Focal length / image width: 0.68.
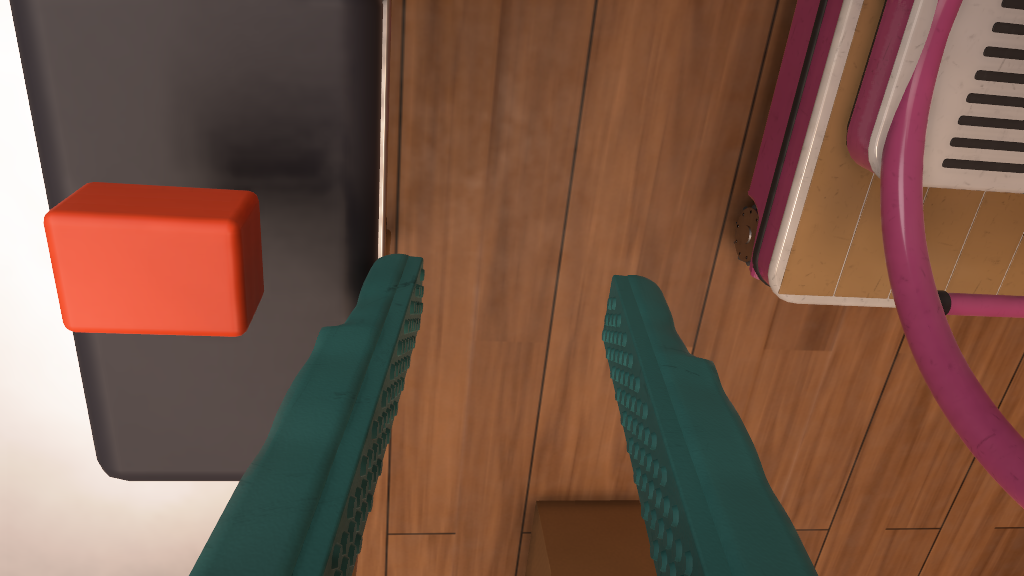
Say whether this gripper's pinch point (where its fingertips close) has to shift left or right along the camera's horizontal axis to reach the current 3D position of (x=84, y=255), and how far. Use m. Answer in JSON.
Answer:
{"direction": "left", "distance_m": 0.069}

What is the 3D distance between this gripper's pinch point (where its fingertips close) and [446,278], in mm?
1051

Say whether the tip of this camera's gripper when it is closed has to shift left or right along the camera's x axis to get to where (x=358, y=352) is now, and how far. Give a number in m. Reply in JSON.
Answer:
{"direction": "left", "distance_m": 0.027}

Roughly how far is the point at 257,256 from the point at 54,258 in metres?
0.03

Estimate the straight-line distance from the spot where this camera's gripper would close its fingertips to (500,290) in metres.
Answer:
1.07

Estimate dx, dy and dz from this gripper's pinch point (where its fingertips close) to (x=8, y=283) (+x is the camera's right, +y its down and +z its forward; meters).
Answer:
(-0.135, -0.003, 0.020)

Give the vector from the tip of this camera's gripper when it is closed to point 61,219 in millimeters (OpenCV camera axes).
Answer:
(-71, -13, -57)

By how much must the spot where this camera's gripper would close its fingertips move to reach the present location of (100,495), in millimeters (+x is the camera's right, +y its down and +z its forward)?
(-129, 63, 53)

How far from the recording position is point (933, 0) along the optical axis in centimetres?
83.0

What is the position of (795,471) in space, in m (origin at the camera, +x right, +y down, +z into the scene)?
(0.601, 0.389, 1.503)

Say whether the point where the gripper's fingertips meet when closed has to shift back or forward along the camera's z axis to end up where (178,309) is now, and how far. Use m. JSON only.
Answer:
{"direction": "back", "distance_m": 0.049}

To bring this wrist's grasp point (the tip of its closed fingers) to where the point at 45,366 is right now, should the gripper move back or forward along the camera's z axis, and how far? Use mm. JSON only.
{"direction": "forward", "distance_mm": 32}

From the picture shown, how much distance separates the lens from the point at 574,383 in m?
1.34

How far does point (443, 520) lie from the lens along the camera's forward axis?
1.45m

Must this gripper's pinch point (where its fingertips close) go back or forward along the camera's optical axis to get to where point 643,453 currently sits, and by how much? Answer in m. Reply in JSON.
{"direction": "back", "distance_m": 0.050}

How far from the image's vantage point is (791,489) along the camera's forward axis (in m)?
1.52

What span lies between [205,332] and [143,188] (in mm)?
28

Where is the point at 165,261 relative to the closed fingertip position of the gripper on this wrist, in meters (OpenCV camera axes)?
(-0.057, -0.007, -0.052)

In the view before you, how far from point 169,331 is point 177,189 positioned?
0.99 inches

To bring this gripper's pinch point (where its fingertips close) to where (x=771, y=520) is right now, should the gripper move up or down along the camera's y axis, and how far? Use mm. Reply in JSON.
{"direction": "down", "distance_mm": 28}
